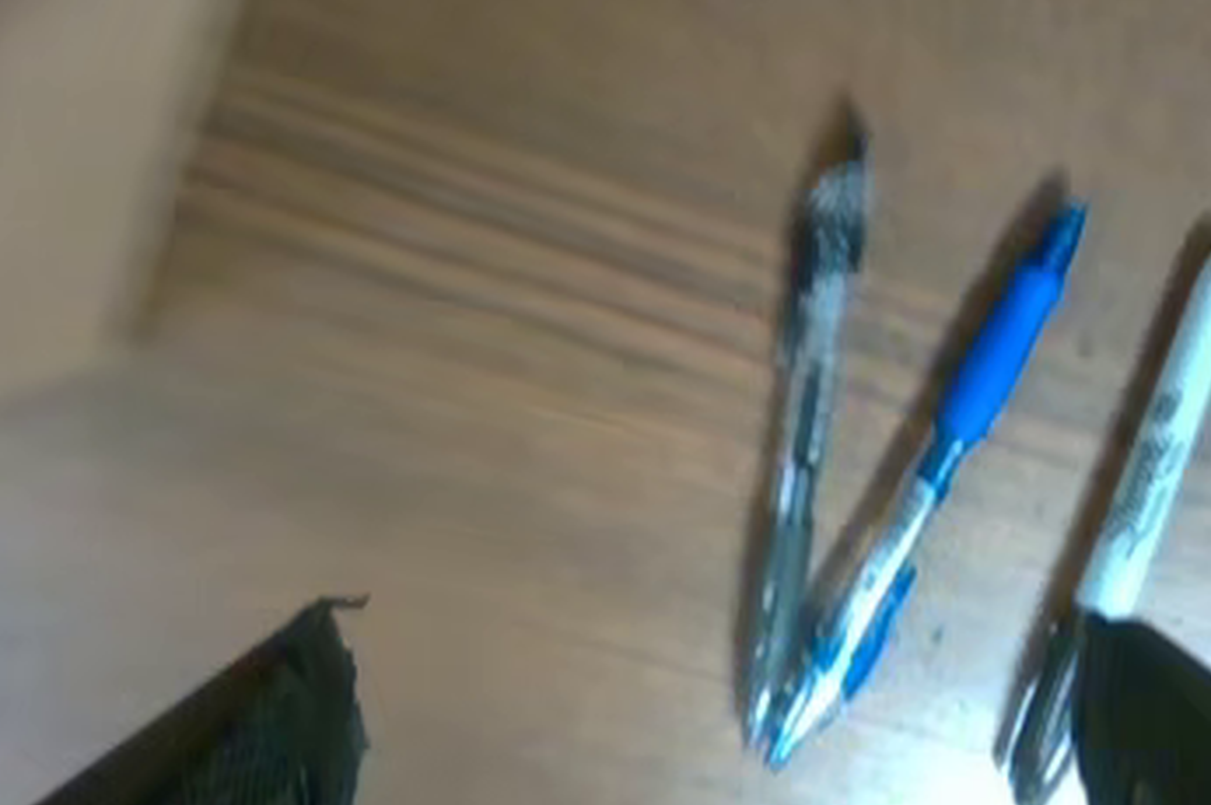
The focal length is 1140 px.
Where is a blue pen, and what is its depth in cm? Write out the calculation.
Pixel: (855, 621)
Edge pixels: (786, 760), (1065, 207)
Apparent size = sqrt((1065 - 786)**2 + (760 - 207)**2) = 619 px
True size ~ 14.5 cm
Depth = focal length * true size / apparent size = 1140 * 14.5 / 619 = 26.7 cm
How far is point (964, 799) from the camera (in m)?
0.272
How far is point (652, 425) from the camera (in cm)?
26.1
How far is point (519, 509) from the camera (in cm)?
26.3
